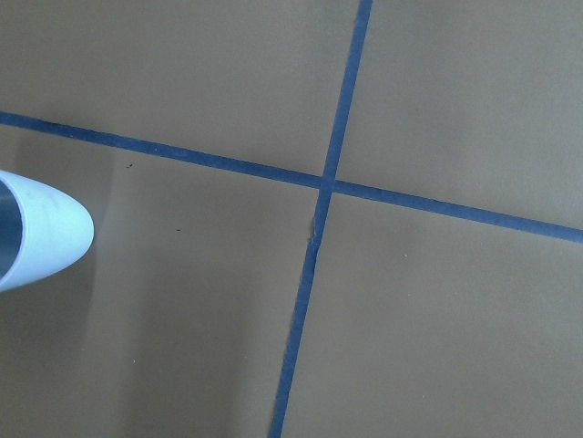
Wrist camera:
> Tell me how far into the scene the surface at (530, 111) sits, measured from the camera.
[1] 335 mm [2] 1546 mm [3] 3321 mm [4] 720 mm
1
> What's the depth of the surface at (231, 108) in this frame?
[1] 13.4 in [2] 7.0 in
1
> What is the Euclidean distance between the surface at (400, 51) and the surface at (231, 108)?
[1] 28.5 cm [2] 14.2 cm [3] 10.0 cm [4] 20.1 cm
2
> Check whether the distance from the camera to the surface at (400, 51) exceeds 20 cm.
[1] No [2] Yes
2
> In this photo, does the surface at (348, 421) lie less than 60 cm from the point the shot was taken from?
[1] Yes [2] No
1
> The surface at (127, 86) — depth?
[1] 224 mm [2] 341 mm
2
